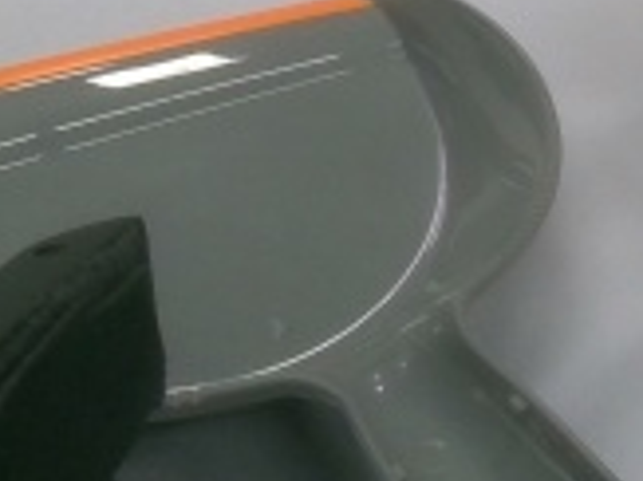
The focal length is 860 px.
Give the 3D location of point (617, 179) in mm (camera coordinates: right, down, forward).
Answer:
(81, -17, 224)

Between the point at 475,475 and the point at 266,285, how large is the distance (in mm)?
80

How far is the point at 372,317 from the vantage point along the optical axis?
185 millimetres

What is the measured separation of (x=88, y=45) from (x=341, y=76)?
75 mm

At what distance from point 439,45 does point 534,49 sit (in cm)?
4.4

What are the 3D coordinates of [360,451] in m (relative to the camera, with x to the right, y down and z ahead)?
(0.006, 0.031, 0.127)

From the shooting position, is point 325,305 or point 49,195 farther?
point 49,195

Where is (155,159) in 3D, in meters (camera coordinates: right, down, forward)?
(-0.040, -0.020, 0.220)

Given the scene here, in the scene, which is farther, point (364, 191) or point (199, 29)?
point (199, 29)

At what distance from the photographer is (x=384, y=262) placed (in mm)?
197

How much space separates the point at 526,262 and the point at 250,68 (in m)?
0.099

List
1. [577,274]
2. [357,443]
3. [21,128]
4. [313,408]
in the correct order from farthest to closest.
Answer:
[21,128] > [577,274] > [313,408] > [357,443]

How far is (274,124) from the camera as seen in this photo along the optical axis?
0.231 meters

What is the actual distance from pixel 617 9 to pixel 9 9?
198mm

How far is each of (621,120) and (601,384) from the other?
0.321 feet

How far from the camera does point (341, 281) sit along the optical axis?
19.3cm

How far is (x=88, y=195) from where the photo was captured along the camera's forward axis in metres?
0.211

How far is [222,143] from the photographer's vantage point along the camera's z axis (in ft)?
0.739

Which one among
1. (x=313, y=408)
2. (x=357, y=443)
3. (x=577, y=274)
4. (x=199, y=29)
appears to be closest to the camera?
(x=357, y=443)

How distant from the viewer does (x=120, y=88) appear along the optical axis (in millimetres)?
237

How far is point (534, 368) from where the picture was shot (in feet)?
0.588

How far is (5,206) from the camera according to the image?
0.681 feet

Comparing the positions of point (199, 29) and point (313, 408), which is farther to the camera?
point (199, 29)
